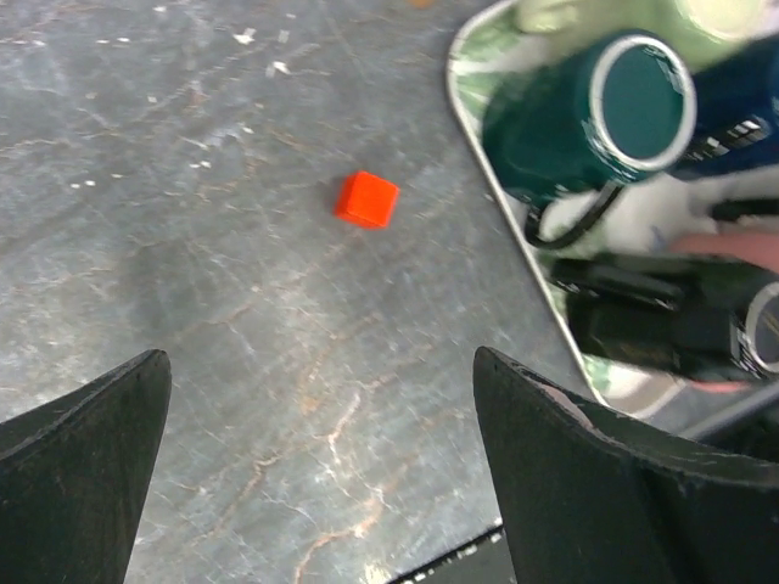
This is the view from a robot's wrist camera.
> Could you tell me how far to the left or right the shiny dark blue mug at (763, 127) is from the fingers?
27.2cm to the right
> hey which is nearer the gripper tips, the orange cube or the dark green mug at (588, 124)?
the orange cube
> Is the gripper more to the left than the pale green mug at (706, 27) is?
yes
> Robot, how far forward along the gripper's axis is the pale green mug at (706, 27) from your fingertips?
20.9cm
